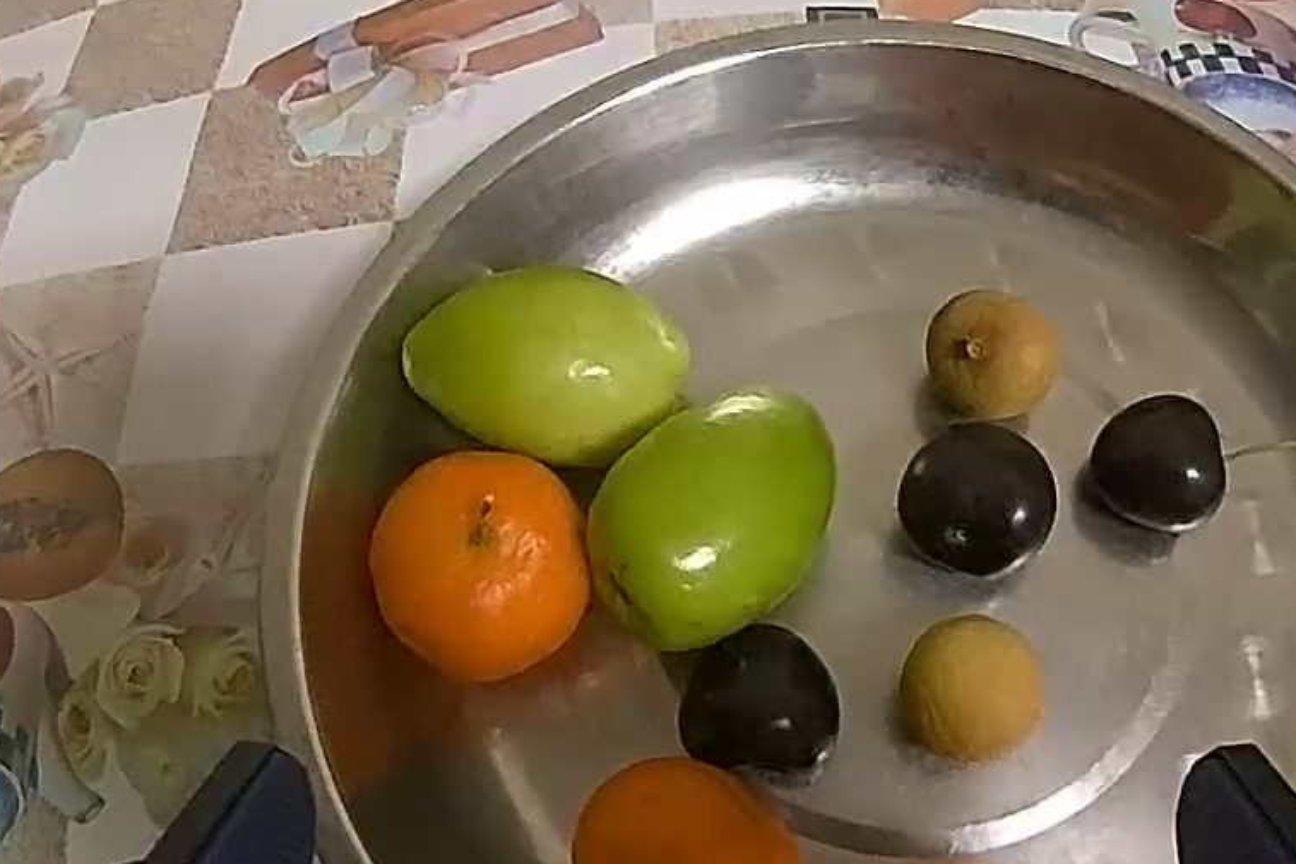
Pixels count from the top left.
If the small yellow-brown round fruit at (x=976, y=688) were moved to the other side of the green fruit at (x=709, y=519), which way would it travel in the picture, right or left?
Options: right | left
left

If a gripper meant to grasp the leftmost of the small yellow-brown round fruit at (x=976, y=688) or the green fruit at (x=709, y=519) in the image slipped onto the other one, which did it end up grasping?
Options: the green fruit | the small yellow-brown round fruit
the small yellow-brown round fruit

If the steel bowl at (x=795, y=194) were tagged 'small' and the small yellow-brown round fruit at (x=976, y=688) tagged 'large', would the tags be wrong?
Options: yes | no
yes

True or false: the steel bowl at (x=795, y=194) is not smaller than the green fruit at (x=709, y=519) in real life?
Options: true | false
true

